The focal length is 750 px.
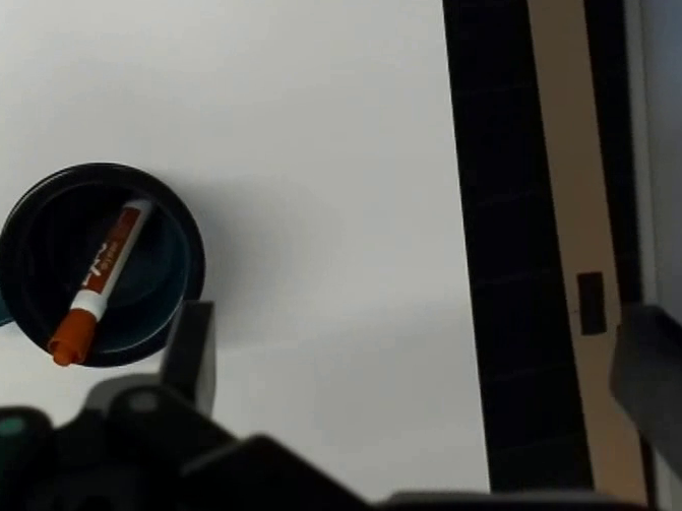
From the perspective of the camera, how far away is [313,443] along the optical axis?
51.6cm

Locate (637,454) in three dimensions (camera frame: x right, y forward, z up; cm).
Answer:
(56.3, 149.8, -38.2)

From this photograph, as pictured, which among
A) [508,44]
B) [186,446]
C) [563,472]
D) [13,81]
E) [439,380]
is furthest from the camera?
[563,472]

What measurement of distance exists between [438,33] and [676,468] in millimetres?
390

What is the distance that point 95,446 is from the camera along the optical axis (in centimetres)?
11.0

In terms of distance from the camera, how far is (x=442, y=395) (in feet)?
1.753

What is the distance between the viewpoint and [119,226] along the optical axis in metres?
0.404

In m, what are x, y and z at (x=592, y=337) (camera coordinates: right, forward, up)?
(0.461, 1.441, -0.153)

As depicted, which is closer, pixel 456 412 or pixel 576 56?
pixel 456 412

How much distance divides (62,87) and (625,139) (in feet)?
3.862

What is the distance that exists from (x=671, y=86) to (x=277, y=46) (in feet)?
3.404

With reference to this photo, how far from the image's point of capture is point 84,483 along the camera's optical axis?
10.9 centimetres

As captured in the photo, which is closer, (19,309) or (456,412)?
(19,309)

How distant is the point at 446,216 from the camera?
20.12 inches

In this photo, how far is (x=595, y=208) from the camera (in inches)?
55.08

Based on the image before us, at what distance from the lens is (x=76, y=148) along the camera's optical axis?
1.446 feet

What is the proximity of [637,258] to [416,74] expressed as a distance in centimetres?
107.8
